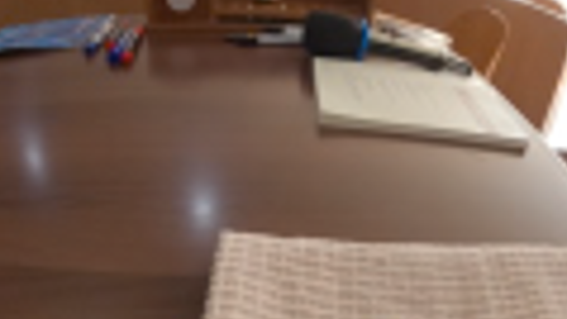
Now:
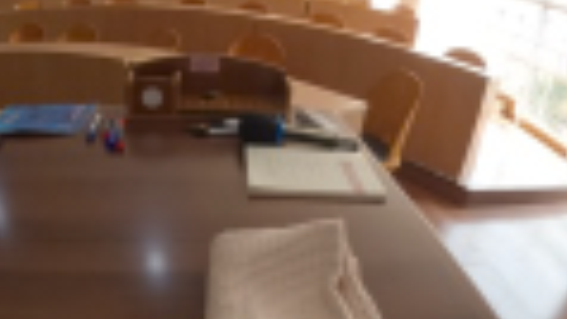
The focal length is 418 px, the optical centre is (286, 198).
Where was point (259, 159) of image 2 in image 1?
[335, 78]
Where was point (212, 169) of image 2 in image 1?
[265, 91]
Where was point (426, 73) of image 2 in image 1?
[510, 14]
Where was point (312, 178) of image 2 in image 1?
[418, 108]
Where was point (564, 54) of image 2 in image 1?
out of view
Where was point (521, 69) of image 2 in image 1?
out of view
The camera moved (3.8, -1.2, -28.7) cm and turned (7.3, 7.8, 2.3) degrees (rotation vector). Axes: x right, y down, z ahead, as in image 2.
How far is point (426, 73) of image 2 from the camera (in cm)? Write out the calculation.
Same point in image 1: (510, 14)
Lens distortion: too large to triangulate
Depth by eye: about 268.9 cm
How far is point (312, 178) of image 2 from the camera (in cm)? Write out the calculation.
Same point in image 1: (418, 108)
Lens distortion: too large to triangulate
Depth by eye: about 77.8 cm
